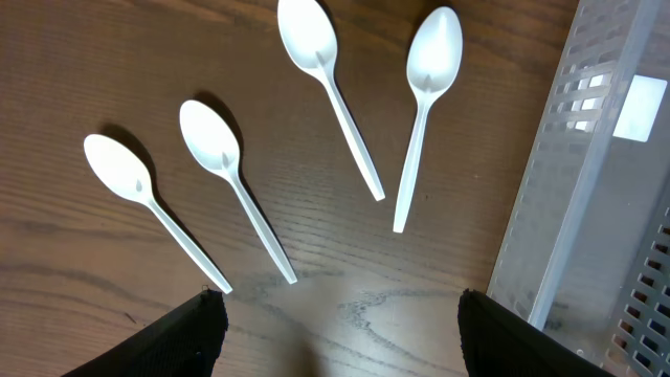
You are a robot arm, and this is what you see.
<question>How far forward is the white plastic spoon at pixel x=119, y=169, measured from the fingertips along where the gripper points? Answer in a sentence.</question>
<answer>For the fingertips to be even with the white plastic spoon at pixel x=119, y=169, the arm must advance 18.1 centimeters.</answer>
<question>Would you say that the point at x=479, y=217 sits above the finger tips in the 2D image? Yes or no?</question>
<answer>Yes.</answer>
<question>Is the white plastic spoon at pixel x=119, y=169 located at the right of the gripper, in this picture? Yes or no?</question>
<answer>No.</answer>
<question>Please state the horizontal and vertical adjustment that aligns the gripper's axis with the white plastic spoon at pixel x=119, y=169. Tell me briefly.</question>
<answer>Move 17.6 centimeters to the left and 3.3 centimeters down.</answer>
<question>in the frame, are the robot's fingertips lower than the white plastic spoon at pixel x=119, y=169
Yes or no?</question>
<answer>Yes.</answer>
